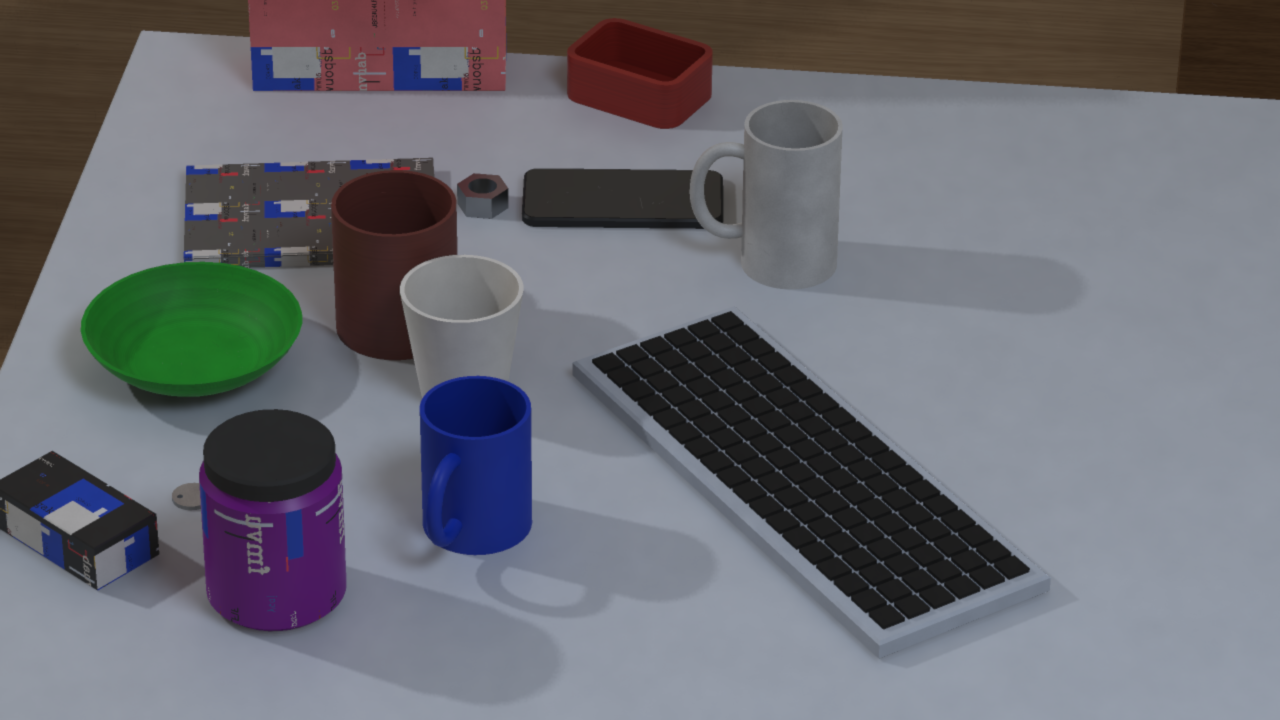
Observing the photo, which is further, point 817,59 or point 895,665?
point 817,59

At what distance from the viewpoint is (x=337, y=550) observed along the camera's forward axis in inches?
100.16

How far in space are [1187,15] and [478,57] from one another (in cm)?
102.5

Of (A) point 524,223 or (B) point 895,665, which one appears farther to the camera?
(A) point 524,223

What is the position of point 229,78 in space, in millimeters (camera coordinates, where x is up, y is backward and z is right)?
(210, -3104, -307)

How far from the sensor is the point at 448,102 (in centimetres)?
307.8

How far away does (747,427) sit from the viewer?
8.880 ft

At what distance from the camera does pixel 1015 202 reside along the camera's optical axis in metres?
2.969

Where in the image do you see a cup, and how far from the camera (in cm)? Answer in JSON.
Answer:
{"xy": [461, 317], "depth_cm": 277.1}

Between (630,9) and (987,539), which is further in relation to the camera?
(630,9)

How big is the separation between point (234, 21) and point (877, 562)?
2064mm

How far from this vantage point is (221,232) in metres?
2.908

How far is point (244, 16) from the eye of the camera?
4.517 meters

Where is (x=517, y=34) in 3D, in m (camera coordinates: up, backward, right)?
(0.352, -4.490, -0.132)

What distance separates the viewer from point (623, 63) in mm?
3121

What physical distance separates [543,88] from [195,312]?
392 millimetres

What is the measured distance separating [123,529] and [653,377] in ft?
1.258

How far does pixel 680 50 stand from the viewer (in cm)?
308.7
